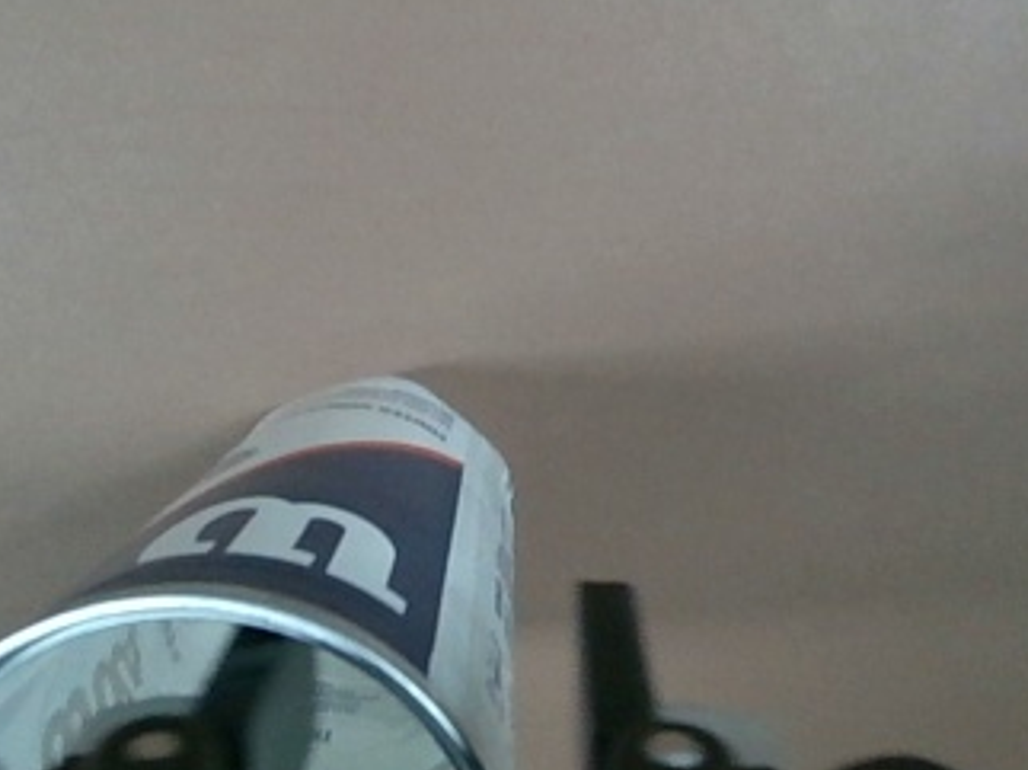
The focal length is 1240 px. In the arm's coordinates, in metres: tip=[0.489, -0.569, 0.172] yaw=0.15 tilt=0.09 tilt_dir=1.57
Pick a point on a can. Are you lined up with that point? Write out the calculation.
Can: at (352, 535)
Where the gripper would land: (443, 699)
Offset right in the picture ≈ -0.012 m
Offset up in the picture ≈ 0.021 m
Picture right, in the arm's axes = (cos(yaw), sin(yaw)) = (cos(0.15), sin(0.15)) = (0.989, 0.149)
Picture up, in the arm's axes = (-sin(yaw), cos(yaw)) = (-0.149, 0.989)
Move = offset right × picture right + offset up × picture up = -0.012 × (0.989, 0.149) + 0.021 × (-0.149, 0.989) = (-0.015, 0.019) m
Goal = tip + move = (0.489, -0.569) + (-0.015, 0.019) = (0.474, -0.550) m
Distance to move = √((-0.015)² + 0.019²) = 0.024 m
Lined up (within 0.02 m)? 0.024 ≥ 0.02, so no
